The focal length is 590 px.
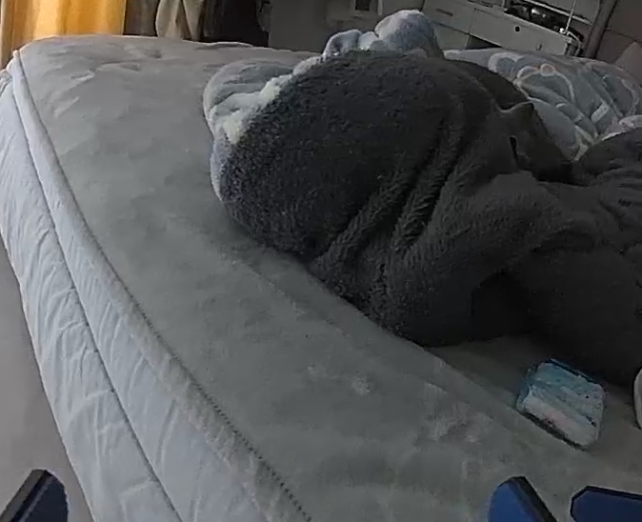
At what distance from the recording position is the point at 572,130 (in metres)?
0.790

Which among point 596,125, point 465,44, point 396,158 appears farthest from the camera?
point 465,44

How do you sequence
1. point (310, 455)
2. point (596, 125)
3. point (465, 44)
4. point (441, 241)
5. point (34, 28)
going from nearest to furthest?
point (310, 455) → point (441, 241) → point (596, 125) → point (34, 28) → point (465, 44)

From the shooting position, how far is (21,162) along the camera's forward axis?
2.313 feet

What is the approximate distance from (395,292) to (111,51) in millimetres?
816

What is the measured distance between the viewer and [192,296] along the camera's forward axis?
393 millimetres

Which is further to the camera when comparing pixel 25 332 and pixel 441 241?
pixel 25 332

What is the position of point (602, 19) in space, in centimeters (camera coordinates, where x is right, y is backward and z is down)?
(109.8, -195.6, -95.5)

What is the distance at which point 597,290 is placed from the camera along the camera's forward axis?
1.253 ft

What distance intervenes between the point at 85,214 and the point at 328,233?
230mm

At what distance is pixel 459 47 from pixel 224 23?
3.618 feet

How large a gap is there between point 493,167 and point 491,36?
2.091 meters

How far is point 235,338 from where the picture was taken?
36.0 centimetres

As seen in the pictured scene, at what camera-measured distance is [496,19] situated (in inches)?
87.52

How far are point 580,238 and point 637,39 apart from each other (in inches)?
76.99

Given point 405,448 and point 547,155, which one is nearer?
point 405,448

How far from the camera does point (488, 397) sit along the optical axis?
0.356 m

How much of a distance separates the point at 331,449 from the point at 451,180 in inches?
7.88

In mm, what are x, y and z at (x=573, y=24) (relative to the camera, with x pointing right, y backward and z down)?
(1037, -2103, -981)

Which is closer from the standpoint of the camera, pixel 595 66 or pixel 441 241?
pixel 441 241

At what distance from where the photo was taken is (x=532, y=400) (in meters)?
0.349

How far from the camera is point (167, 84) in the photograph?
0.802 meters

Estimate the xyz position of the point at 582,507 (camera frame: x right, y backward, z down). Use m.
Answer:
(0.109, -0.207, 0.097)
